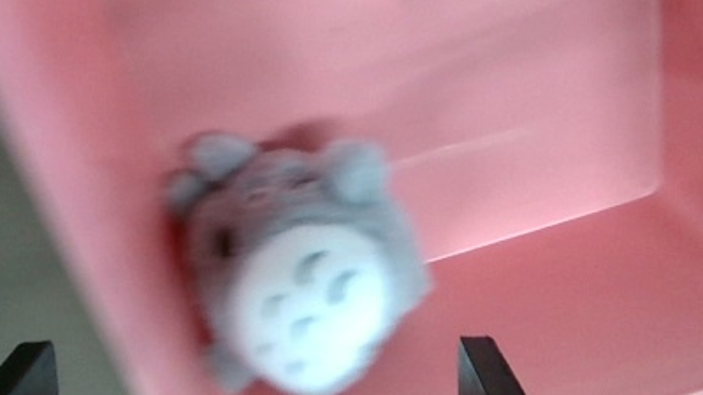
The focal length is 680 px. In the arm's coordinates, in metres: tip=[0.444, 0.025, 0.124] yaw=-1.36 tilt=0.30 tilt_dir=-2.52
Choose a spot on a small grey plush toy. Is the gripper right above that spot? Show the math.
Small grey plush toy: pixel (308, 267)
Going straight down, the gripper lands at: (234, 142)
Error right in the image ≈ 0.020 m
Error up in the image ≈ -0.021 m
Image right, in the arm's axes = (cos(yaw), sin(yaw)) = (cos(-1.36), sin(-1.36)) = (0.209, -0.978)
Image up, in the arm's axes = (-sin(yaw), cos(yaw)) = (0.978, 0.209)
Move = error right × image right + error up × image up = 0.020 × (0.209, -0.978) + (-0.021) × (0.978, 0.209) = (-0.016, -0.024) m
Goal = tip + move = (0.444, 0.025) + (-0.016, -0.024) = (0.428, 0.001) m
Distance to move = √((-0.016)² + (-0.024)²) = 0.029 m
Lined up (within 0.02 m)? 0.029 ≥ 0.02, so no
